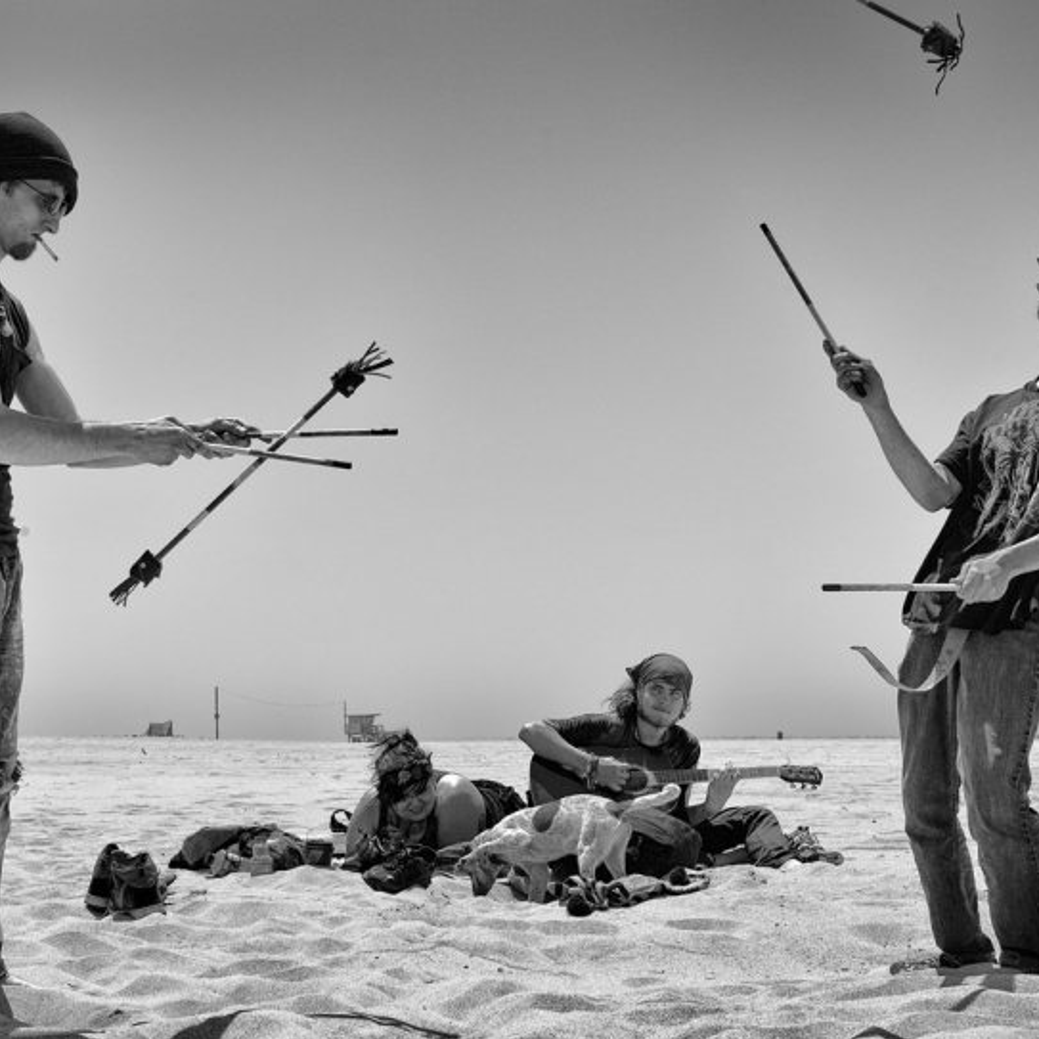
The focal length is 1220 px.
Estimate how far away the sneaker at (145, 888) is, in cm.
479.3
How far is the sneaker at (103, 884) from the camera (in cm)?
477.0
